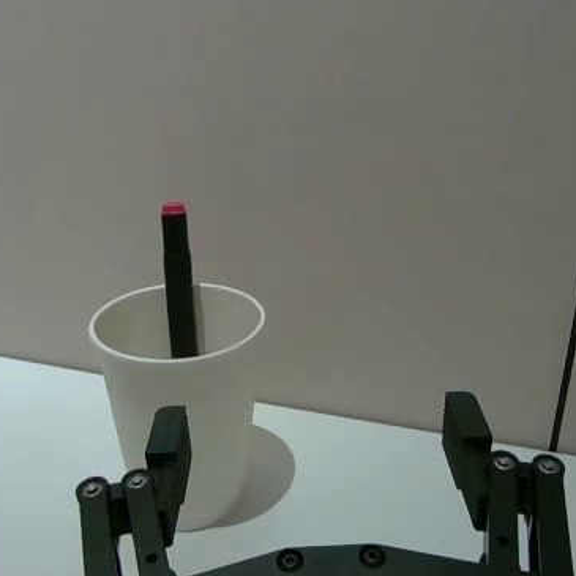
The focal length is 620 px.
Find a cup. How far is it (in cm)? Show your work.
Location: (128, 330)
Endpoints: (109, 396), (251, 413)
Apparent size = √((251 - 109)² + (413 - 396)²) = 143 px
Actual size ≈ 7.2 cm
Distance from the camera = focal length · actual size / apparent size = 620 · 7.2 / 143 = 31.2 cm
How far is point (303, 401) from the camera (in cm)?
43.9
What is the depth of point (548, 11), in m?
0.310
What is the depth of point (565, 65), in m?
0.317
